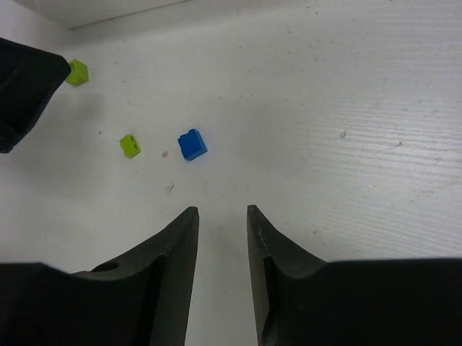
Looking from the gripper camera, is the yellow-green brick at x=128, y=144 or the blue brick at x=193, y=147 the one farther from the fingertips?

the yellow-green brick

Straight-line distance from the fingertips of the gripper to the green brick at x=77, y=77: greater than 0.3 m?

no

